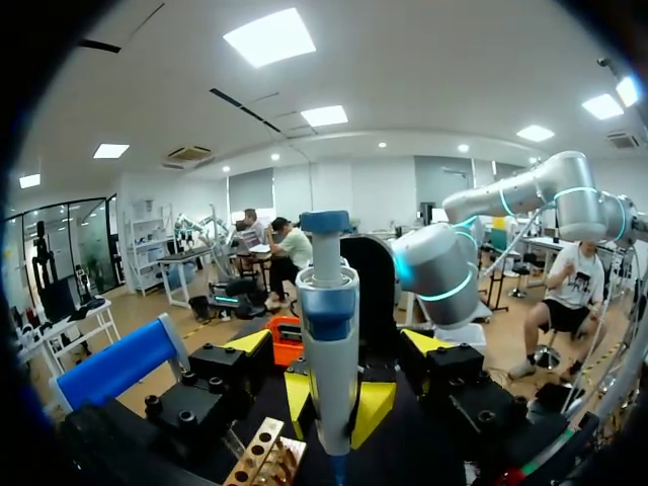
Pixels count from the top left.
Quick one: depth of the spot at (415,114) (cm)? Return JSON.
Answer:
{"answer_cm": 262}
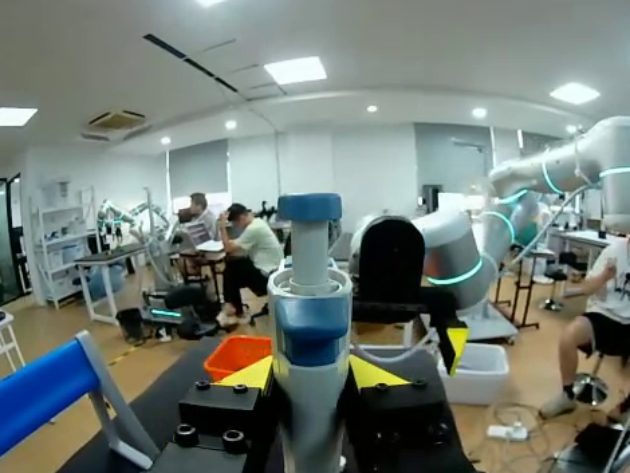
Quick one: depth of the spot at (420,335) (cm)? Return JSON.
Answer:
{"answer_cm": 222}
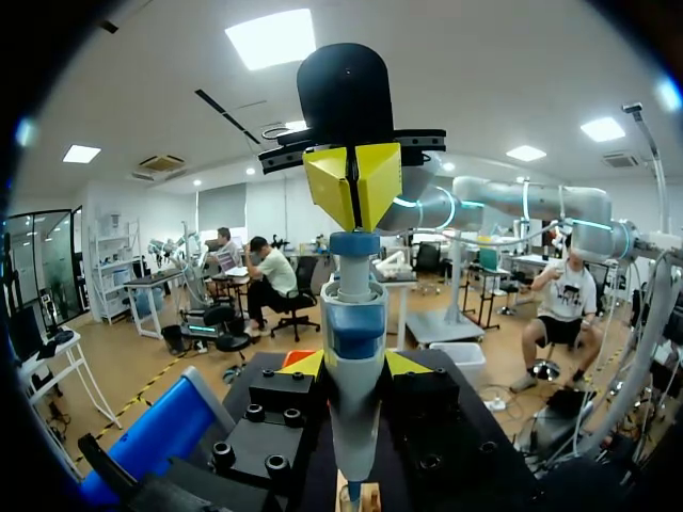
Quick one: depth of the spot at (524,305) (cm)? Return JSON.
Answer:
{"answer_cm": 294}
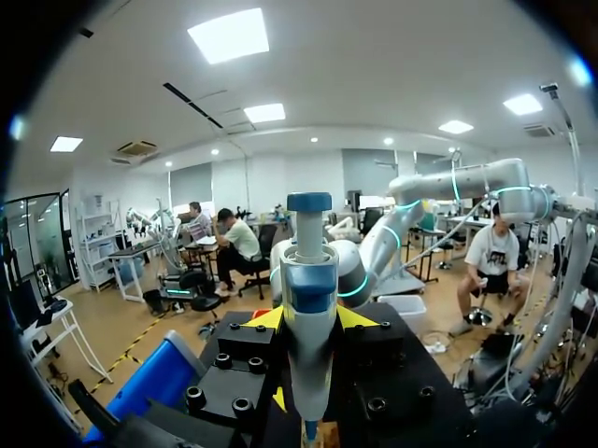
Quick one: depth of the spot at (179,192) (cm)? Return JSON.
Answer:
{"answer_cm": 512}
